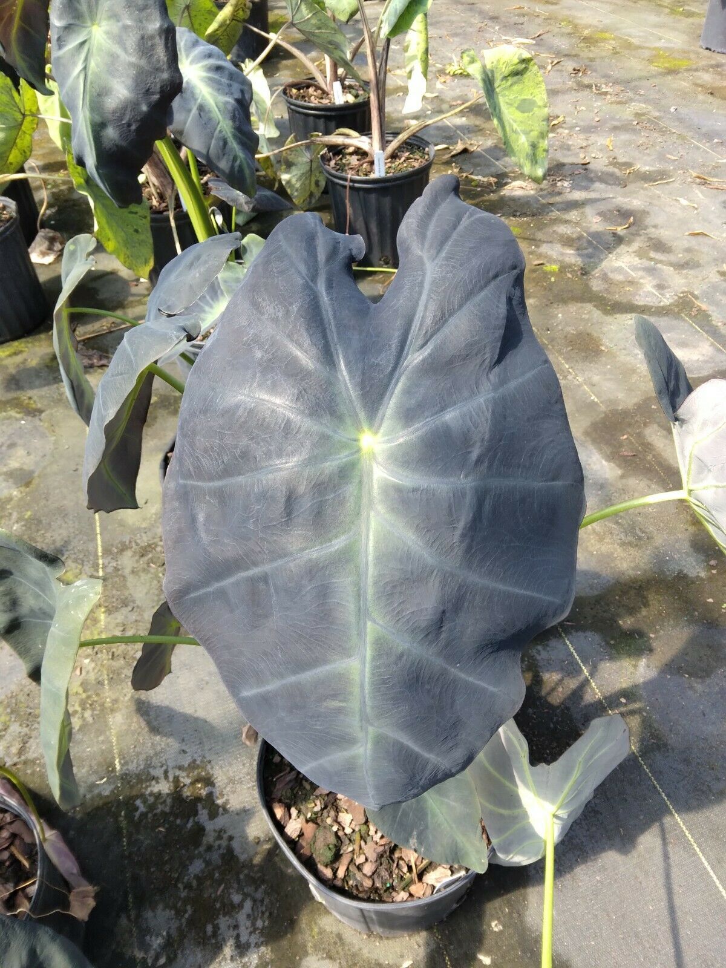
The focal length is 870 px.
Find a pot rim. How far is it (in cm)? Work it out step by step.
Pixel: (324, 886)
Edges: (259, 798), (421, 909)
Size in pixels = sqrt((421 - 259)^2 + (909 - 798)^2) = 196 px
Actual size ≈ 18.9 cm
Distance from the camera = focal length * actual size / size in pixels = 870 * 18.9 / 196 = 83.9 cm
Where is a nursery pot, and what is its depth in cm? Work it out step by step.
Pixel: (370, 910)
Edges: (258, 796), (432, 925)
Size in pixels = sqrt((432 - 258)^2 + (925 - 796)^2) = 217 px
Actual size ≈ 21.6 cm
Distance from the camera = focal length * actual size / size in pixels = 870 * 21.6 / 217 = 86.6 cm
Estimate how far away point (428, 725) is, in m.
0.577
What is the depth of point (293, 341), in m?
0.595
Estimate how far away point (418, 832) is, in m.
0.758
